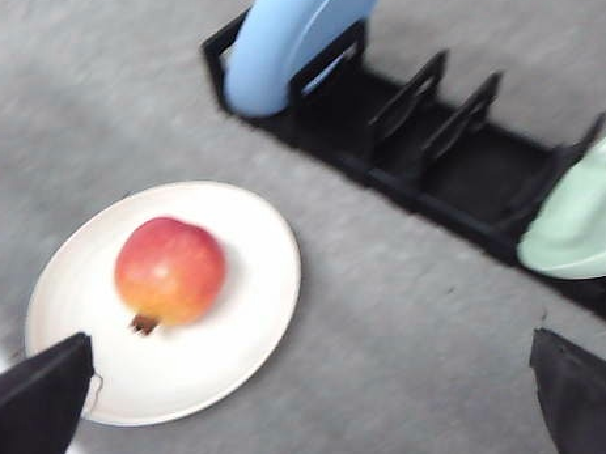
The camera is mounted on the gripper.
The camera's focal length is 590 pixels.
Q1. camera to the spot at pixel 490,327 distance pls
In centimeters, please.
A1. 42.4

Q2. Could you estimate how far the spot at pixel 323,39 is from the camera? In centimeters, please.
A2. 49.3

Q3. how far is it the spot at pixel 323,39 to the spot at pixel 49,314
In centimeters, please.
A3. 30.7

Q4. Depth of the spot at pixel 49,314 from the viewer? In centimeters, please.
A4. 45.0

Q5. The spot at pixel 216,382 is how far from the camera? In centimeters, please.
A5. 41.4

